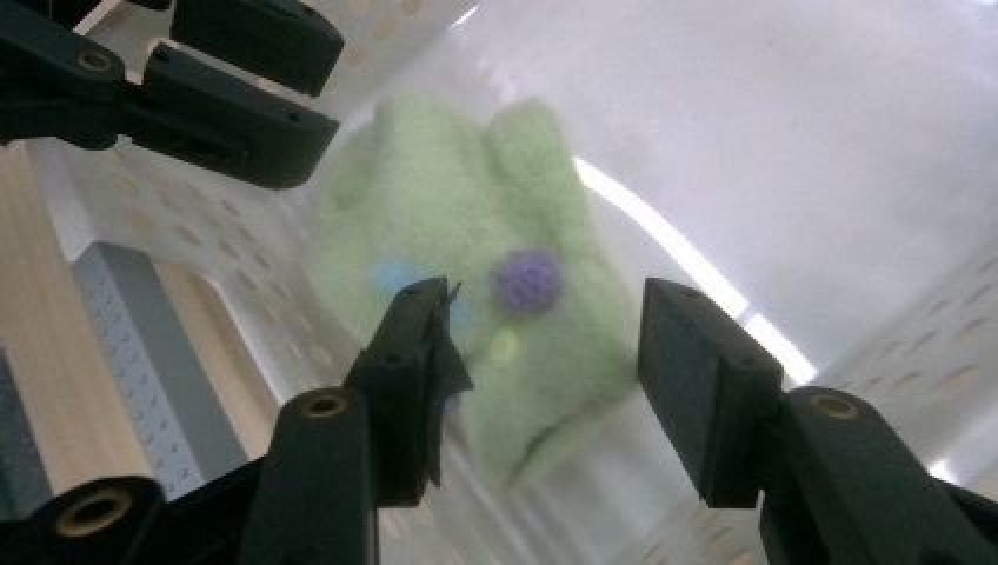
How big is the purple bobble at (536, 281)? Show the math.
Real size ≈ 1.7 cm
Opposite edges: (493, 281), (561, 281)
Apparent size = 561 - 493 = 68 px
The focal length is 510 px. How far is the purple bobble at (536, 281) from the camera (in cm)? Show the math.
Distance from the camera = focal length · real size / apparent size = 510 · 1.7 / 68 = 12.8 cm
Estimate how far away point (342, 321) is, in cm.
13.0
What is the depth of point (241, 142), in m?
0.121
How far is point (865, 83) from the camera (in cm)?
16.1
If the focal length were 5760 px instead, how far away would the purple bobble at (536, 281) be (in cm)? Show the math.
Distance from the camera = focal length · real size / apparent size = 5760 · 1.7 / 68 = 144.0 cm
